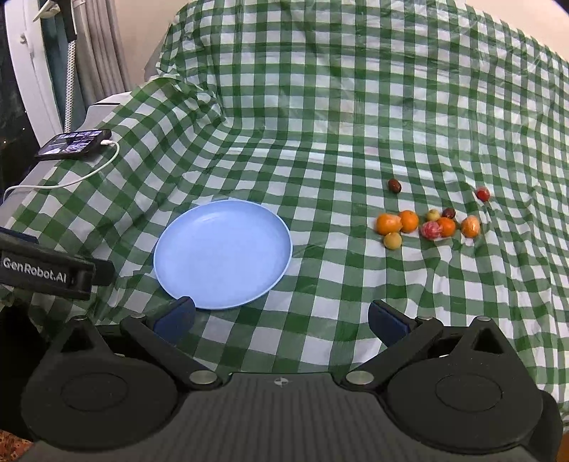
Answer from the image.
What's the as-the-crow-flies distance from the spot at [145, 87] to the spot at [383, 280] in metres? 0.593 meters
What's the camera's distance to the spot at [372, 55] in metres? 0.504 meters
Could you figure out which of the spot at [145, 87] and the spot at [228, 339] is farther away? The spot at [145, 87]
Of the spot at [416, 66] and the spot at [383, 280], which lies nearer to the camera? The spot at [383, 280]
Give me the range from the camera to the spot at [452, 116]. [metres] 0.517 meters
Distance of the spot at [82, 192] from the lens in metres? 0.313 meters
